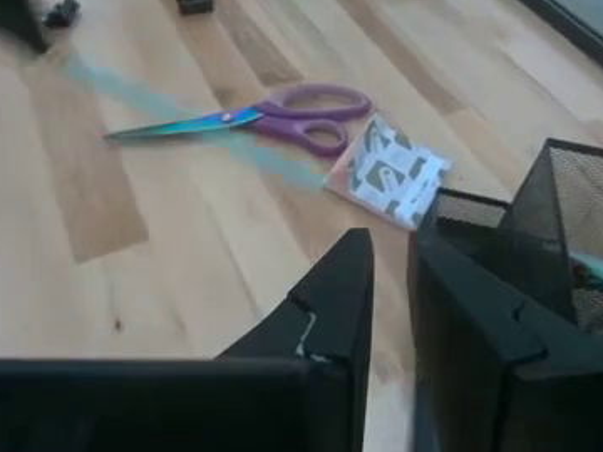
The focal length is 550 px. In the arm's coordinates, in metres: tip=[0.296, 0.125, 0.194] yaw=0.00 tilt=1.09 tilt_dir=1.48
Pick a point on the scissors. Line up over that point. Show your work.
Scissors: at (282, 121)
Where the gripper would land: below the image
Error right in the image ≈ -0.019 m
Error up in the image ≈ 0.253 m
Image right, in the arm's axes = (cos(yaw), sin(yaw)) = (cos(0.00), sin(0.00)) = (1.000, 0.000)
Image up, in the arm's axes = (-sin(yaw), cos(yaw)) = (0.000, 1.000)
Move = error right × image right + error up × image up = -0.019 × (1.000, 0.000) + 0.253 × (0.000, 1.000) = (-0.019, 0.253) m
Target = tip + move = (0.296, 0.125) + (-0.019, 0.253) = (0.277, 0.378) m
Length of the move = √((-0.019)² + 0.253²) = 0.254 m
Lined up already (within 0.02 m)? 0.254 ≥ 0.02, so no
